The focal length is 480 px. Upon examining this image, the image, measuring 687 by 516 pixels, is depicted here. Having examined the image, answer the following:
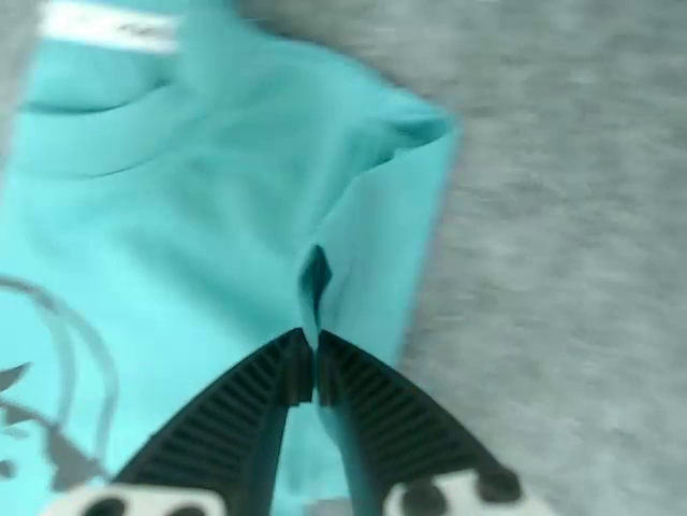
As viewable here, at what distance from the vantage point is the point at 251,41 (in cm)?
14.3

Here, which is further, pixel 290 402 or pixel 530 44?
pixel 530 44

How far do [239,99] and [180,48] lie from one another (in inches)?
0.87

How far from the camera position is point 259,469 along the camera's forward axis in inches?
3.55

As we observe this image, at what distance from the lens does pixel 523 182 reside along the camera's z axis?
0.161 metres

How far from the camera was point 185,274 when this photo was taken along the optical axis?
16.1cm

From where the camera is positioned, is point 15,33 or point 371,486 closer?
point 371,486

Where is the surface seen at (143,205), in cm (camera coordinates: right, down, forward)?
(-6.5, -1.7, 16.0)

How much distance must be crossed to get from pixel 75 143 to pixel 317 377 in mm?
109

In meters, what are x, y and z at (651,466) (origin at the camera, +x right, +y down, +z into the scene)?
(0.109, 0.073, 0.171)

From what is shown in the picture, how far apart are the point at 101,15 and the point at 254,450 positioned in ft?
0.486

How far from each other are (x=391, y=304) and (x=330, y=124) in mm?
60

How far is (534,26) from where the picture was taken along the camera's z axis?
0.153 meters

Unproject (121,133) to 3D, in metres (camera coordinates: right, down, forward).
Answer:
(-0.069, -0.039, 0.154)

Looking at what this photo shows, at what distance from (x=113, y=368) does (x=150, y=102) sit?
0.303 ft

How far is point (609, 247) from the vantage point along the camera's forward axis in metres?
0.161

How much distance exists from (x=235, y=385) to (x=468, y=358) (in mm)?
96

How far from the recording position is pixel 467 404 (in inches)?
6.94

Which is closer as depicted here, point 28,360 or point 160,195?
point 160,195

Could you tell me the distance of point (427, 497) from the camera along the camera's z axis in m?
0.074

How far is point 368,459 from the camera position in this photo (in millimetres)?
88

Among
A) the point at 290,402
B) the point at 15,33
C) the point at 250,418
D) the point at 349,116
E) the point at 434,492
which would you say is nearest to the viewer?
the point at 434,492

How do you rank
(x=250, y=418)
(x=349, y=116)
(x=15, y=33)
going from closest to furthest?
(x=250, y=418) < (x=349, y=116) < (x=15, y=33)
